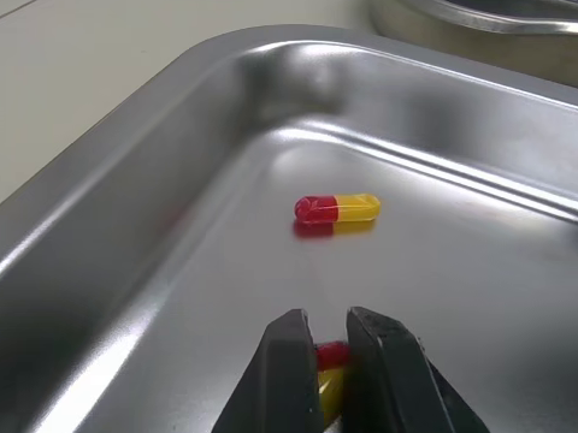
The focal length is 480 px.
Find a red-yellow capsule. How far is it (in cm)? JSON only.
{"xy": [359, 206], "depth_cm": 12.4}
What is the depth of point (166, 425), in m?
0.091
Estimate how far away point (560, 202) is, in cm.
13.9
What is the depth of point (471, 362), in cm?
10.5
